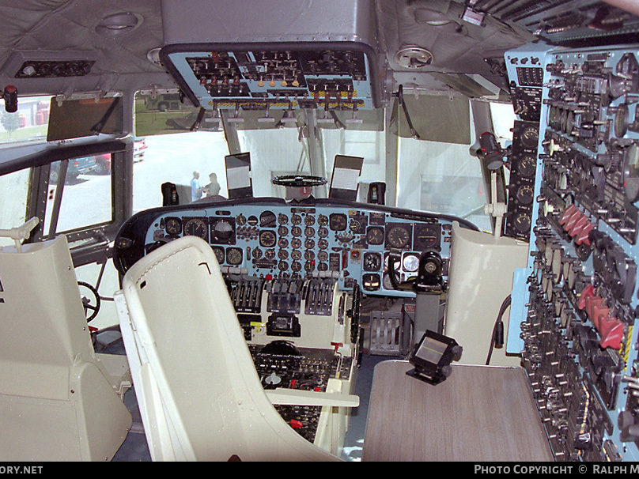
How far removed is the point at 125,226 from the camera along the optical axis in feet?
17.1

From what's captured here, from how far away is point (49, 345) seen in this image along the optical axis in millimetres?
3018

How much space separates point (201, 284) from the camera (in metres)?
1.97

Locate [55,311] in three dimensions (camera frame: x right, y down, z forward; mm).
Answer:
(-1404, 385, 2931)

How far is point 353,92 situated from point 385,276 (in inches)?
79.3

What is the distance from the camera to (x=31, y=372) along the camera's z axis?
3.09 metres

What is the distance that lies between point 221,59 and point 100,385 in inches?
80.6

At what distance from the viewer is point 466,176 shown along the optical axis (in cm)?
731

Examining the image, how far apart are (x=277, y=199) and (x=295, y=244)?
0.46 meters

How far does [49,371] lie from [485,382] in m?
2.36

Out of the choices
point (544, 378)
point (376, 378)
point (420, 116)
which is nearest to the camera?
point (544, 378)

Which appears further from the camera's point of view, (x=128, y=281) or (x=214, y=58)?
(x=214, y=58)

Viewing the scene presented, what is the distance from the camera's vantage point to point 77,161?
212 inches

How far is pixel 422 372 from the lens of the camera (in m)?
2.31

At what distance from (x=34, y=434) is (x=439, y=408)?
2.39 m

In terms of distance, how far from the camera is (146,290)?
5.35 ft

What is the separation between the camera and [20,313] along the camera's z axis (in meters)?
2.94

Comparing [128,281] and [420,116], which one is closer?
[128,281]

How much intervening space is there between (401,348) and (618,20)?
4108 mm

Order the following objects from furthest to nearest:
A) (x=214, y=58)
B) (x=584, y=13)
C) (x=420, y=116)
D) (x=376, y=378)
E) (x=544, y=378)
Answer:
(x=420, y=116), (x=214, y=58), (x=376, y=378), (x=544, y=378), (x=584, y=13)

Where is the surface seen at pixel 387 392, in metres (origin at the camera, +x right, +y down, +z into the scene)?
(0.28, 0.63, 2.23)

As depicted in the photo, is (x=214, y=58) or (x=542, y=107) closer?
(x=542, y=107)

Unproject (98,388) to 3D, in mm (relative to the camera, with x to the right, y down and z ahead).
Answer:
(-1319, 890, 3281)
